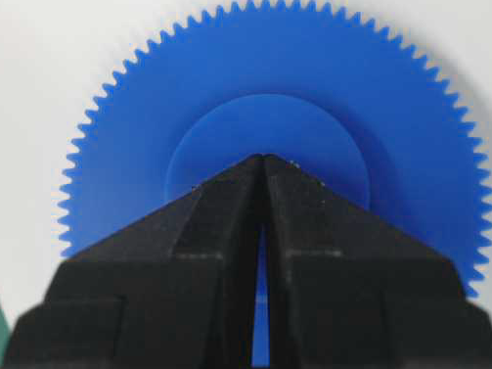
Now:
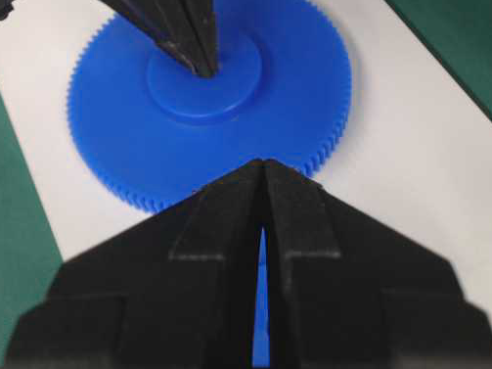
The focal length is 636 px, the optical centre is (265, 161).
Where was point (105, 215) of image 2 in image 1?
[32, 155]
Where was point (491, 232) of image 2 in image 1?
out of view
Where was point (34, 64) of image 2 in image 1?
out of view
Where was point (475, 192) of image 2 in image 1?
out of view
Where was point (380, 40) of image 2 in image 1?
out of view
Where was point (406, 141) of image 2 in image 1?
out of view
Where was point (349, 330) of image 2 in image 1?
on the gripper
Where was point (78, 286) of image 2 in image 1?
on the gripper
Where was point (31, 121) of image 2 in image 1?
out of view
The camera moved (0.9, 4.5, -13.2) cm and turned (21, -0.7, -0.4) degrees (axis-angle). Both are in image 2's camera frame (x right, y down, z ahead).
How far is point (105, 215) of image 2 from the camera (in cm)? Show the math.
Match in image 1: (32, 155)
Lens distortion: small
Without the rotation = (32, 155) rotated by (-21, 0.7, 0.4) degrees = (25, 396)
Disparity in y = 396 - 215 = 181 px
Pixels from centre = 396 - 161 = 235 px
Depth = (focal length * move down - pixels from centre * move ahead) / disparity = (636 * 4.5 - 235 * (-13.2)) / 181 = (2862 - (-3102)) / 181 = 5964 / 181 = 33.0 cm
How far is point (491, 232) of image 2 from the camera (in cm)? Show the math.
Match in image 1: out of view, so can't triangulate
Depth ≈ 30.2 cm
